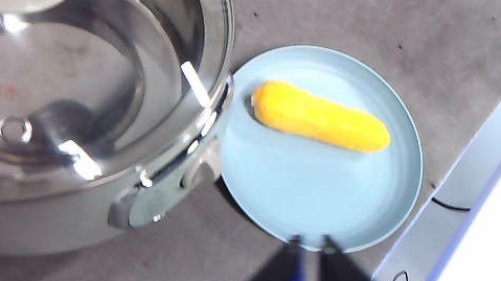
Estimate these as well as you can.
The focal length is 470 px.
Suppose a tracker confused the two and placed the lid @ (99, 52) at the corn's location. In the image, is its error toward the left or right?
right
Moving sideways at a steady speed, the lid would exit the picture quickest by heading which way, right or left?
left
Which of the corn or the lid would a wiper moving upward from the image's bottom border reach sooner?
the corn
